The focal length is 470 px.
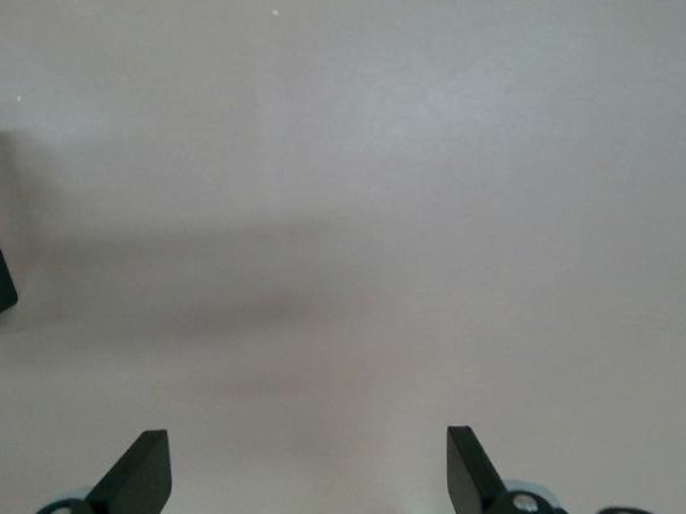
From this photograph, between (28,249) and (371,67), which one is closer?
(371,67)

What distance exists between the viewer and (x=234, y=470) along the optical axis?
0.684 m

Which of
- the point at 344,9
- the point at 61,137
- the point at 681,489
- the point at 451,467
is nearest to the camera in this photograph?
the point at 451,467

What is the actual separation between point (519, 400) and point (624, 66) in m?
0.441

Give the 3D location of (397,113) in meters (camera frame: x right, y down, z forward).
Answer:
(0.066, -0.174, 0.576)

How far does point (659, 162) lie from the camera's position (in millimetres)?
577

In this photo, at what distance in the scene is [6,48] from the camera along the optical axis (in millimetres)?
572

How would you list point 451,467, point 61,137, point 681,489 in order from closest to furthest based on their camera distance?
point 451,467 → point 61,137 → point 681,489

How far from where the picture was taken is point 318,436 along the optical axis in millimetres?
667

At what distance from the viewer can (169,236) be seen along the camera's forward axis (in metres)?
0.615

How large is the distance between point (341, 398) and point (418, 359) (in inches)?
4.74

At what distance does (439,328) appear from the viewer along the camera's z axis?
0.629 metres

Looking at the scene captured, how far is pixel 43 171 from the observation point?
23.70 inches

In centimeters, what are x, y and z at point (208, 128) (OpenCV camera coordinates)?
(-16.6, -15.9, 58.5)

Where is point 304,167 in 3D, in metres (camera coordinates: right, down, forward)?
(-0.049, -0.112, 0.592)

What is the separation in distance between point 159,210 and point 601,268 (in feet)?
1.890

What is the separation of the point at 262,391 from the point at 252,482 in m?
0.150

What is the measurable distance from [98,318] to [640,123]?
0.741 m

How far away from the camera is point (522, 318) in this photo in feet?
2.043

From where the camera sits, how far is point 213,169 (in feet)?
1.954

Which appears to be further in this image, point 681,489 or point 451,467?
point 681,489

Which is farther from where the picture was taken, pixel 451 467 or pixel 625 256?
pixel 625 256

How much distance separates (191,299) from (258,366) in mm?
129
